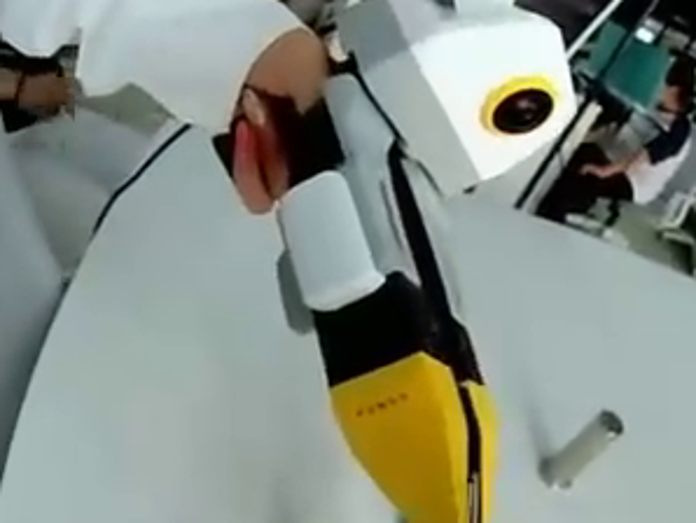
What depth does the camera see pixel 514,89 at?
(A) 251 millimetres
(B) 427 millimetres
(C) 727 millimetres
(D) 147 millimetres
D
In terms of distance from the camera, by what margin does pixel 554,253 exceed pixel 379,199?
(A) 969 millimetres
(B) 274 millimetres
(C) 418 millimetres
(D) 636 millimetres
C
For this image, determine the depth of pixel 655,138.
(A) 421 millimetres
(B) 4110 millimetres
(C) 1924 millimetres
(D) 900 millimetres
C
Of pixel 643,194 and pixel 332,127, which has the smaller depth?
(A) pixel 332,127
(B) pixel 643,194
A
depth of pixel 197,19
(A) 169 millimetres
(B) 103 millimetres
A
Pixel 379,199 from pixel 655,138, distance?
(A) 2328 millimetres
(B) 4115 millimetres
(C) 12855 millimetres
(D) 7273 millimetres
A
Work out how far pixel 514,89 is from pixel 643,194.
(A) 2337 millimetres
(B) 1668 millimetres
A
